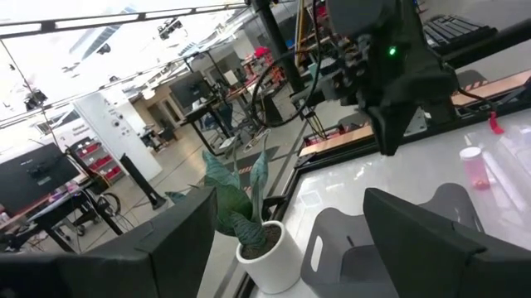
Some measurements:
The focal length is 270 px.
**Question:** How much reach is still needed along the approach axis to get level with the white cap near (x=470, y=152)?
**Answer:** 27.3 cm.

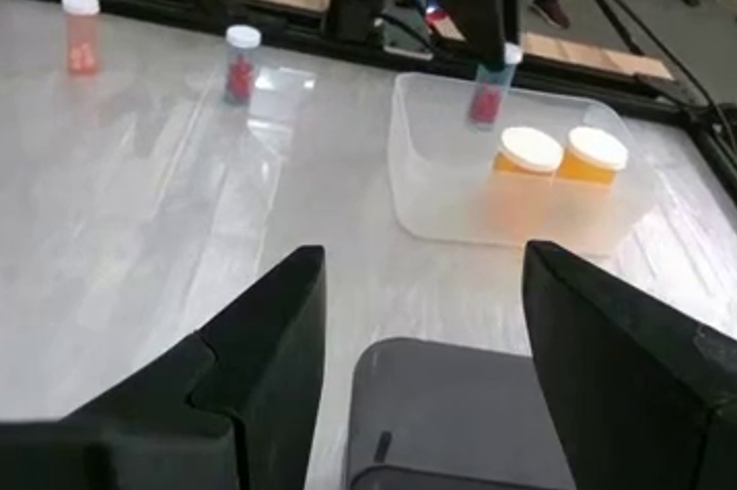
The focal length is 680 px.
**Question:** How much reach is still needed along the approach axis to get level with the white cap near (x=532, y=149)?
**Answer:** 33.6 cm.

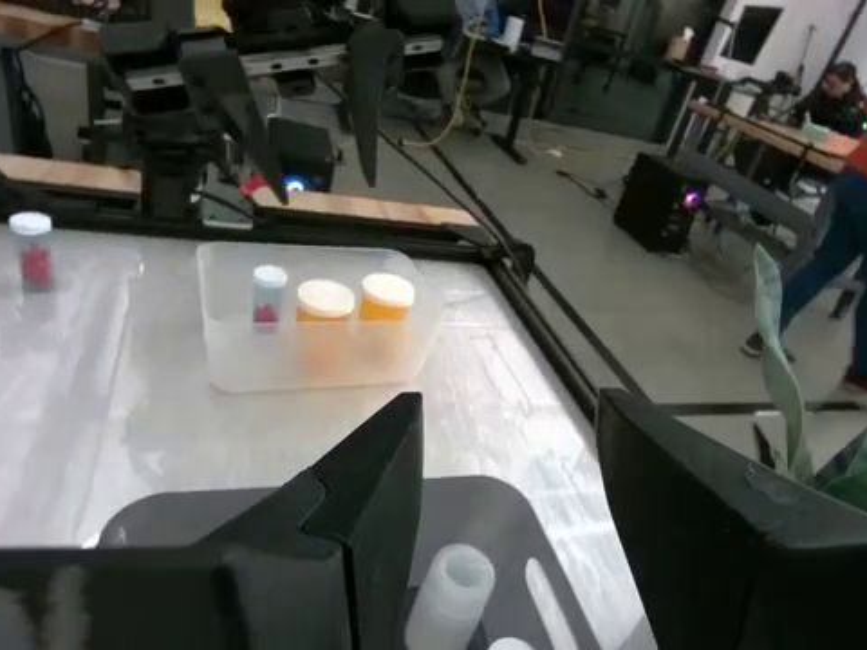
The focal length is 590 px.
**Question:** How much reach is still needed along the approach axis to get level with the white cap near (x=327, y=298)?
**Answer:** 33.2 cm.

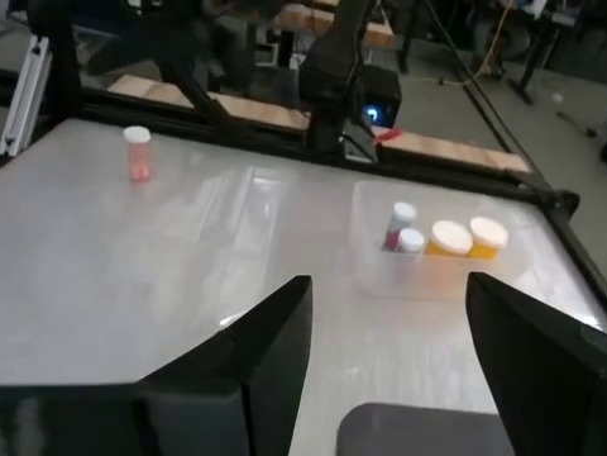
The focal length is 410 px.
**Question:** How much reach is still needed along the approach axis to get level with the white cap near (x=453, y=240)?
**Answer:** 29.5 cm.

